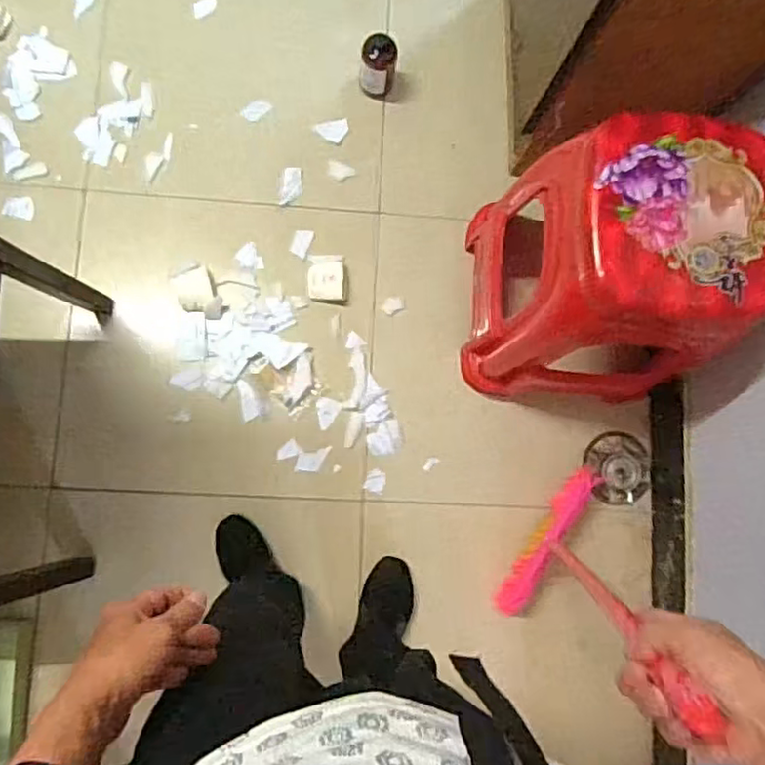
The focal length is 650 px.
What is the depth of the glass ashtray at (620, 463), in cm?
132.4
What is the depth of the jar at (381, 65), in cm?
130.7
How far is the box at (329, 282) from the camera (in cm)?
129.2
